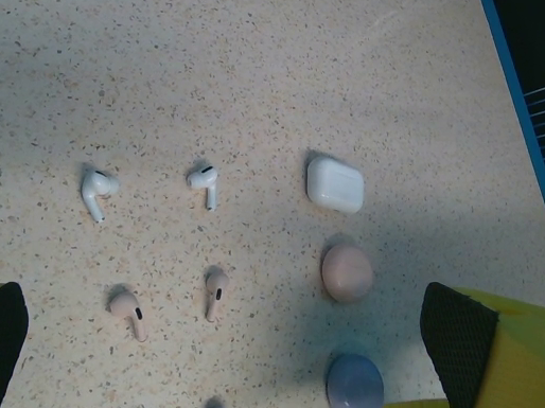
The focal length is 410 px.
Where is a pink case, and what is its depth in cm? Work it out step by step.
Position in the image: (347, 271)
Edge pixels: (339, 242), (353, 301)
Span in the image = sqrt((353 - 339)^2 + (301 - 242)^2) = 61 px
Physical span: about 4.8 cm
Distance from the camera = focal length * physical span / span in the image = 410 * 4.8 / 61 = 32.3 cm
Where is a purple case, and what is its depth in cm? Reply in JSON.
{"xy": [353, 380], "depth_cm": 31.7}
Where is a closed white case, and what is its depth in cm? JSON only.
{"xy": [335, 184], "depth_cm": 35.3}
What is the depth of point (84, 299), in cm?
24.5
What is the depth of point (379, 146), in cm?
43.1
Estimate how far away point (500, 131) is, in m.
0.589
